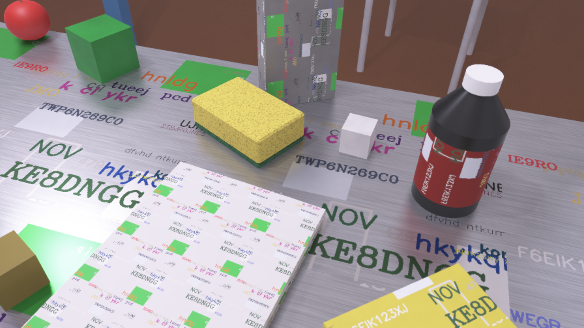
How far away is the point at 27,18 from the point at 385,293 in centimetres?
63.0

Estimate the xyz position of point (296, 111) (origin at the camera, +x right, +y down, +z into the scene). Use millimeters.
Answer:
(5, -58, 519)

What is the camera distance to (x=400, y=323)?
0.995 ft

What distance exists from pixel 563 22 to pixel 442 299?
2558 mm

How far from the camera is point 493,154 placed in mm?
408

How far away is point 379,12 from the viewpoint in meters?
2.415

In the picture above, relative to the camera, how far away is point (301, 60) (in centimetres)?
55.8

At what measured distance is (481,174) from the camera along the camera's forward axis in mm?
421

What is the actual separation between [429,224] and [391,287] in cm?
8.6

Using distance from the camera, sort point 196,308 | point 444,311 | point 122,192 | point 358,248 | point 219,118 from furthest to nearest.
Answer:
point 219,118, point 122,192, point 358,248, point 196,308, point 444,311

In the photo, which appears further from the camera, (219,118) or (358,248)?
(219,118)

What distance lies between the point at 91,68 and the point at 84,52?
0.074 ft

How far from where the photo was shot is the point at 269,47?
20.99 inches

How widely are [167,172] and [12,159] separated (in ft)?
0.564

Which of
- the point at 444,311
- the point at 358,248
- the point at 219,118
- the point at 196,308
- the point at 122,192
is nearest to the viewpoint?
the point at 444,311

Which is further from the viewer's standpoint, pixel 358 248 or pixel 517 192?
pixel 517 192

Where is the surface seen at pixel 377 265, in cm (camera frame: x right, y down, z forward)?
(7.5, 8.9, 41.1)

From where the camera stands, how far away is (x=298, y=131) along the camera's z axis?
52.5 cm

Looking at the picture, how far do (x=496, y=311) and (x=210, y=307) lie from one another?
0.206 metres

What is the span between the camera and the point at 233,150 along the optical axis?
52.2cm

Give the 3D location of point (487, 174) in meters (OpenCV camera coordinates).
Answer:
(0.179, 0.010, 0.427)

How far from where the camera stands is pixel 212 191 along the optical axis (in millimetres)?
455

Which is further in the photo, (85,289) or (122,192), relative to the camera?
(122,192)
